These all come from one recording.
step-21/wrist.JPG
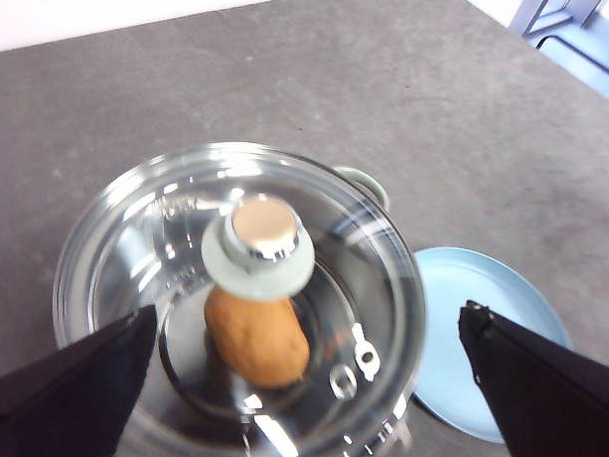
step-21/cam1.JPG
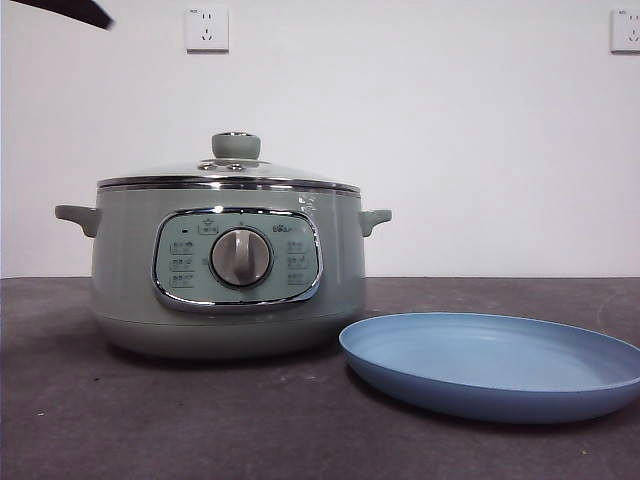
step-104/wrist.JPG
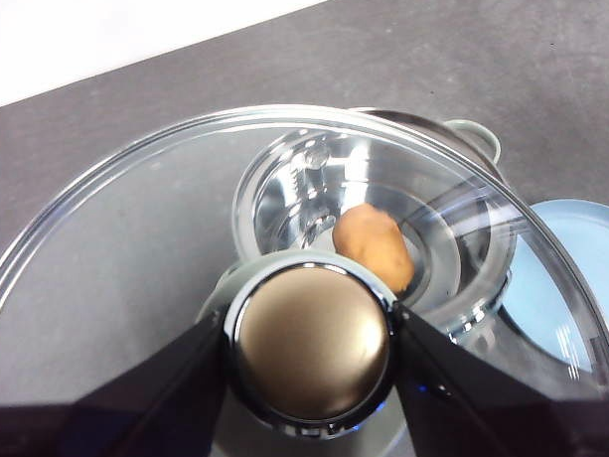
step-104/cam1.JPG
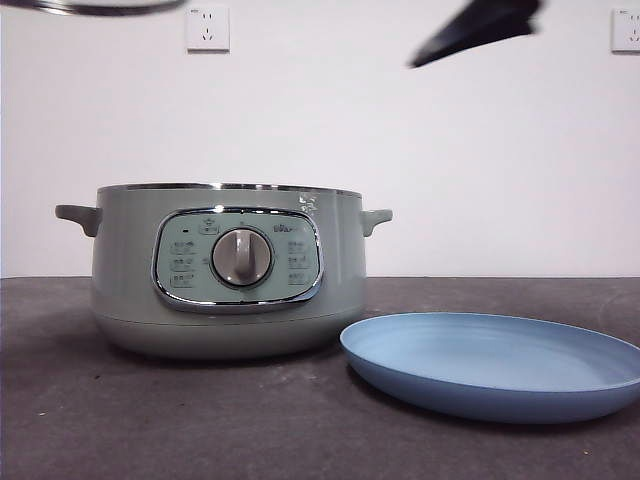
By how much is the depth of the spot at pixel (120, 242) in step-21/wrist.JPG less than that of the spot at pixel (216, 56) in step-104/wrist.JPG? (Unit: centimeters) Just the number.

41.6

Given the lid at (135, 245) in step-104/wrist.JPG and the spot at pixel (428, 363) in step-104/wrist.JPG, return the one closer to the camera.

spot at pixel (428, 363) in step-104/wrist.JPG

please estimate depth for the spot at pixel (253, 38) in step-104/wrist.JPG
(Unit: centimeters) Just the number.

75.7

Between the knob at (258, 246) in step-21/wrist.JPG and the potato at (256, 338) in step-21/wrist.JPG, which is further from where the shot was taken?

potato

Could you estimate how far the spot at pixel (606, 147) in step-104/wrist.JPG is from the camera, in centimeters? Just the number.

57.5

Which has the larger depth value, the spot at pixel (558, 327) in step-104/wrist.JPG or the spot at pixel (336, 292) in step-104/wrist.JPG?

spot at pixel (558, 327) in step-104/wrist.JPG

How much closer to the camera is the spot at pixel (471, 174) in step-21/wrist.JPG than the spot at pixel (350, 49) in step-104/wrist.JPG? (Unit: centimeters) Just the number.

10.0

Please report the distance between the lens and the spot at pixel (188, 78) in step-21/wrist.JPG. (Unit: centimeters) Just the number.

63.1

